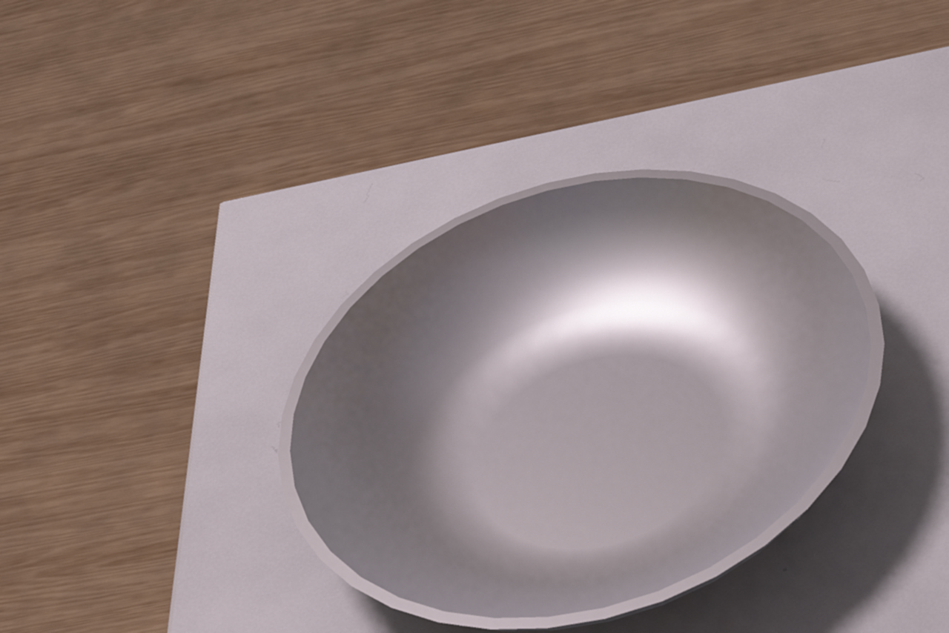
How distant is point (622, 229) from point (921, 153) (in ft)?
0.27

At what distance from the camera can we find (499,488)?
1.956 ft

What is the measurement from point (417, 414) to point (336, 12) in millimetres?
1789

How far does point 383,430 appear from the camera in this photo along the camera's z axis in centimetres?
61.1

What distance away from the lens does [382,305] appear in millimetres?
625

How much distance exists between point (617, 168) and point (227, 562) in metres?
0.15

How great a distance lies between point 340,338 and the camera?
2.024ft

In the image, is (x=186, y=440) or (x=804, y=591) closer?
(x=804, y=591)

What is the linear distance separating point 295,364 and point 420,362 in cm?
4.5

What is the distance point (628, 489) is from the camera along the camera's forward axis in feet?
1.92

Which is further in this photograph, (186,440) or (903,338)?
(186,440)

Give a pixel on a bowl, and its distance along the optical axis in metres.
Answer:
[581, 400], 0.609 metres

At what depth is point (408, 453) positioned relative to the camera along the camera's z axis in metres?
0.61

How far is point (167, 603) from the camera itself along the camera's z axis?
6.176 feet

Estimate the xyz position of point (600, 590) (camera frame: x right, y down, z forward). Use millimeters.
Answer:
(29, 62, 561)

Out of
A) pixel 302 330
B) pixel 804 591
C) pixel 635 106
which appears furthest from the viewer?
pixel 635 106

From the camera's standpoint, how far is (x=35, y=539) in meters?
1.97

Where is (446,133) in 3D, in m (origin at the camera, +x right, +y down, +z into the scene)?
(-0.025, -0.162, 2.195)
